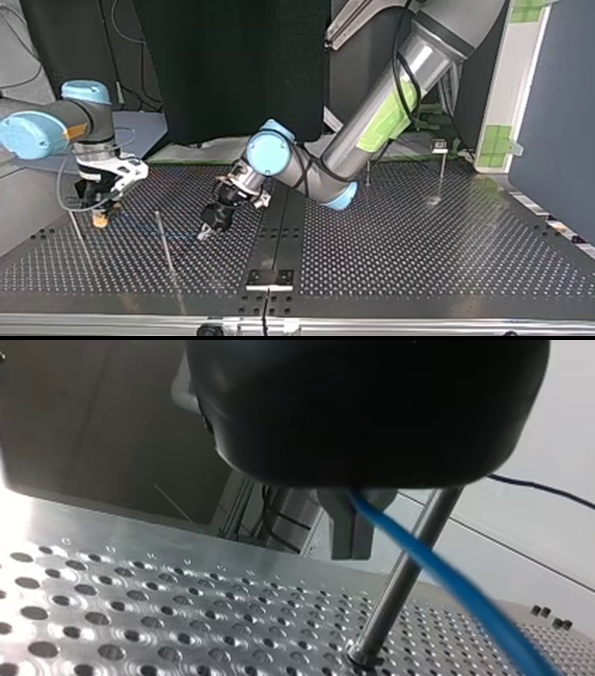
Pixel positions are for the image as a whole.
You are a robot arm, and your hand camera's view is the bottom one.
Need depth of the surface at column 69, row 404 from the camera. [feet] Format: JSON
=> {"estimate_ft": 7.1}
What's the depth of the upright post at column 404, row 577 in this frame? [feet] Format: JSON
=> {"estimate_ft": 0.7}
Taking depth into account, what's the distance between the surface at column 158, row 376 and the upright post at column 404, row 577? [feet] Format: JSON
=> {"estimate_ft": 7.6}
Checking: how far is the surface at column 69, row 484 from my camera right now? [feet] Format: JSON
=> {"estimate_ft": 7.5}
